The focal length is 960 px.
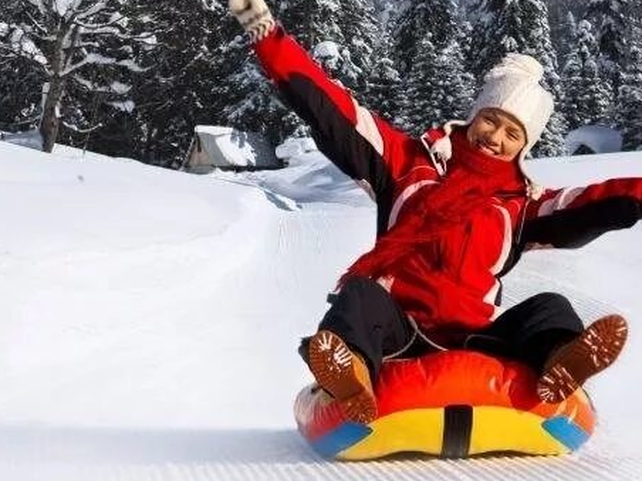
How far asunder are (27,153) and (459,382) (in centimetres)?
991

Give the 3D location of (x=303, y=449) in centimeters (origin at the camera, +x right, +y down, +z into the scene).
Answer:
(-8, 82, 390)

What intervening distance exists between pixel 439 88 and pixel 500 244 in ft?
106

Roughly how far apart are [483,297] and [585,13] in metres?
47.0

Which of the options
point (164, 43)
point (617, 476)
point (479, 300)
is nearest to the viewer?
point (617, 476)

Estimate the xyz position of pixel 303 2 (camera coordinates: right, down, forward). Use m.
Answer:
(-0.50, -6.85, 27.19)

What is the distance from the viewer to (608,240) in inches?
439

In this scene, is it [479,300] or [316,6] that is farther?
[316,6]

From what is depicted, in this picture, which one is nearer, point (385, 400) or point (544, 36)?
point (385, 400)

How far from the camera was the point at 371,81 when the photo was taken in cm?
3509

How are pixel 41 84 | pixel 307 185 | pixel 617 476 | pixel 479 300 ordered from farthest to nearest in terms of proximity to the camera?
1. pixel 41 84
2. pixel 307 185
3. pixel 479 300
4. pixel 617 476

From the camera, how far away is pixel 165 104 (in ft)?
102

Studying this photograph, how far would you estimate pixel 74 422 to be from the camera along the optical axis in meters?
5.26

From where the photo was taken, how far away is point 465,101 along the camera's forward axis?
112 ft

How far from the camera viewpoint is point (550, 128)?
38483 mm

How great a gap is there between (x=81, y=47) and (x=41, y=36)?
3.16 ft

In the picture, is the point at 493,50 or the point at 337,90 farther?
the point at 493,50

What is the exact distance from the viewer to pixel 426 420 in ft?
11.4

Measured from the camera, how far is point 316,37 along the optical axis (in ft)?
89.6

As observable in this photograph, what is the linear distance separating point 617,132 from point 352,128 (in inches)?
1384

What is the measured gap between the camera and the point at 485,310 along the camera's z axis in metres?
3.93

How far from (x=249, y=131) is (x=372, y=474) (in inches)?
1001

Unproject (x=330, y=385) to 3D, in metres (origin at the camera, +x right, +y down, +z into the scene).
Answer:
(0.03, 0.48, 3.27)
